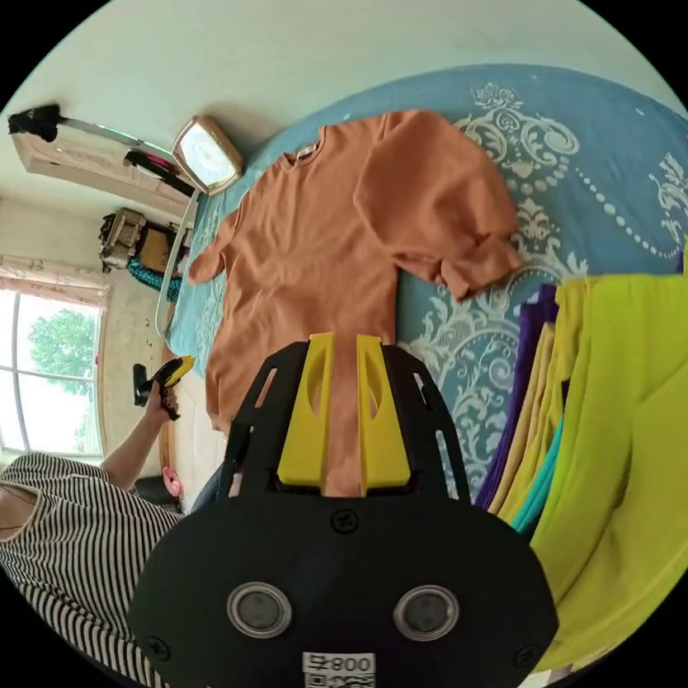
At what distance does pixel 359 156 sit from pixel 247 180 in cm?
59.2

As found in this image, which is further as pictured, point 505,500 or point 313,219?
point 313,219

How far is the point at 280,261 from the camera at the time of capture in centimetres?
52.9

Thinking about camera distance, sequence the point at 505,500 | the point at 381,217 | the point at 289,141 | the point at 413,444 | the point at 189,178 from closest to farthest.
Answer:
the point at 413,444 → the point at 505,500 → the point at 381,217 → the point at 289,141 → the point at 189,178

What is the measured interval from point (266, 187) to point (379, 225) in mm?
518

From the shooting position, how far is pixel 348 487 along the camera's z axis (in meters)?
0.328

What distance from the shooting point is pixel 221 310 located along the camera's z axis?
0.696 m

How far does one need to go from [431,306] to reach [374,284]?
3.89 inches

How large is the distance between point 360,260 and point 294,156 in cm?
50.6

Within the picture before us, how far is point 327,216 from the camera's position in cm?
45.3

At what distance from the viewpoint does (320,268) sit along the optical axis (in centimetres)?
44.4

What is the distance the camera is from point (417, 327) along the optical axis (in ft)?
1.042

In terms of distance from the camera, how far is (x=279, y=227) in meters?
0.549

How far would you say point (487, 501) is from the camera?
0.211m

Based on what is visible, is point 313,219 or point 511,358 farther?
point 313,219

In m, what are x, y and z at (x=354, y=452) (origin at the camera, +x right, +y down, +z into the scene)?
(0.015, 0.165, 0.331)

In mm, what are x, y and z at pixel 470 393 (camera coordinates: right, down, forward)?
(160, 63, 264)

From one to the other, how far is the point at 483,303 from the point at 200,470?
2.953 m

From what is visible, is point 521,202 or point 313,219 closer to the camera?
point 521,202

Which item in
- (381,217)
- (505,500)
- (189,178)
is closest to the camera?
(505,500)

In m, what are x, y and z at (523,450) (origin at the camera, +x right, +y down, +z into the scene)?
(0.201, 0.120, 0.196)

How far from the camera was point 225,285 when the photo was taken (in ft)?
2.309

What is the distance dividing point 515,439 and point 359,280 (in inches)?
12.76
